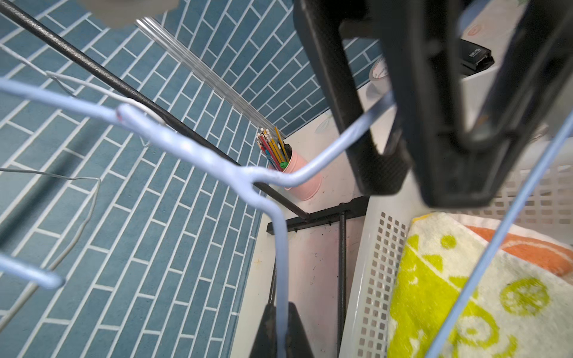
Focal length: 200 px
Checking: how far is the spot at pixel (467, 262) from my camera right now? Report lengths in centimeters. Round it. 21 cm.
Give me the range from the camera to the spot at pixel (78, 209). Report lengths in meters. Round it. 0.40 m.
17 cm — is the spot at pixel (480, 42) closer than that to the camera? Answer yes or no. No.
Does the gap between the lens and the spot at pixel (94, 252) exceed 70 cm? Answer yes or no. No.
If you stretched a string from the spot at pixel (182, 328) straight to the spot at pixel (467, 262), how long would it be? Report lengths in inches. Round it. 21 in.
